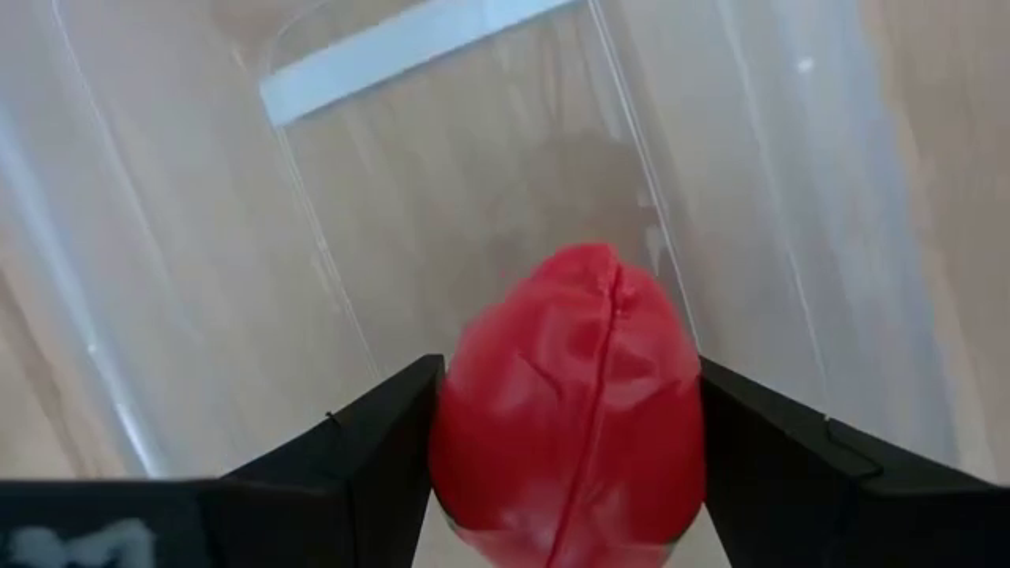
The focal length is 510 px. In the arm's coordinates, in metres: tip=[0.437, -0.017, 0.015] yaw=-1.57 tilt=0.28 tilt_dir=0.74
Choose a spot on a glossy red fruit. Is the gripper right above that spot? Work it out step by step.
Glossy red fruit: at (570, 448)
Going straight down, the gripper lands at: (556, 373)
Gap right in the image: about 0.005 m
Gap up in the image: about 0.000 m
Image right, in the arm's axes = (cos(yaw), sin(yaw)) = (cos(-1.57), sin(-1.57)) = (0.001, -1.000)
Image up, in the arm's axes = (-sin(yaw), cos(yaw)) = (1.000, 0.001)
Move = gap right * image right + gap up * image up = 0.005 * (0.001, -1.000) + 0.000 * (1.000, 0.001) = (0.000, -0.005) m
Target = tip + move = (0.437, -0.017) + (0.000, -0.005) = (0.437, -0.022) m
Length of the move = sqrt(0.000^2 + (-0.005)^2) = 0.005 m
Lined up (within 0.02 m)? 0.005 < 0.02, so yes
